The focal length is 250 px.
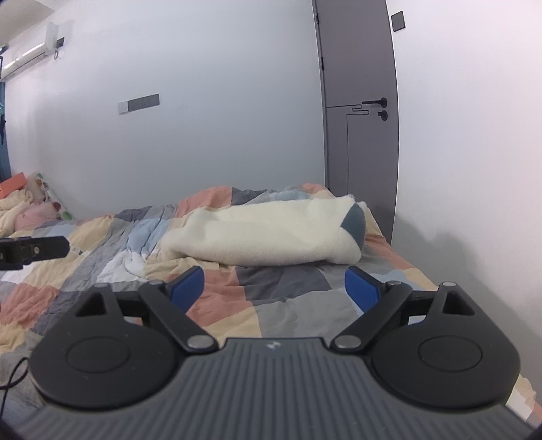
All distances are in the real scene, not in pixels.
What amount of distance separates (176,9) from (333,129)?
1649 millimetres

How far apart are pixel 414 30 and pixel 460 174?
2.054 feet

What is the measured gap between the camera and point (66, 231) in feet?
2.733

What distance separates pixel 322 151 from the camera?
6.909 feet

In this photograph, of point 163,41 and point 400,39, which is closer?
point 400,39

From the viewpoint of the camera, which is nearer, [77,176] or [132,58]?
[132,58]

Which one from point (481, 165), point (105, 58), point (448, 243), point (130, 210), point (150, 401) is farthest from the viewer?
point (105, 58)

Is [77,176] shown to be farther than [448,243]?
Yes

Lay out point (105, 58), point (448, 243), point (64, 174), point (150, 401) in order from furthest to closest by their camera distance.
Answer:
point (64, 174) → point (105, 58) → point (448, 243) → point (150, 401)

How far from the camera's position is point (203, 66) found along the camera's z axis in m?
1.662

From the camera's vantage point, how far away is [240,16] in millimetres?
1562

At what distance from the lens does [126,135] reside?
1.699m

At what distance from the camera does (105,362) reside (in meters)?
0.040

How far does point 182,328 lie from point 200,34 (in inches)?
83.41

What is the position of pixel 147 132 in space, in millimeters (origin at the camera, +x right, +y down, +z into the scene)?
(-1009, -599, 1733)

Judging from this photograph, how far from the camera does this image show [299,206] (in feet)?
1.974

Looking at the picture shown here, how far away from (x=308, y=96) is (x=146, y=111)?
131.7 centimetres

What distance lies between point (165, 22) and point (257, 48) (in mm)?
805

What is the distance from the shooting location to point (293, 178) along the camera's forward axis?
2.123m

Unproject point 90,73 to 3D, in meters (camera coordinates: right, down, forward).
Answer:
(-1.524, -1.113, 1.430)

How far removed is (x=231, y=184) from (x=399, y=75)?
1.489m

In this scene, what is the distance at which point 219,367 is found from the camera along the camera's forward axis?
0.047 metres

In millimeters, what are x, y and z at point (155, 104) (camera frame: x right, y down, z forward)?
(-928, -807, 1679)
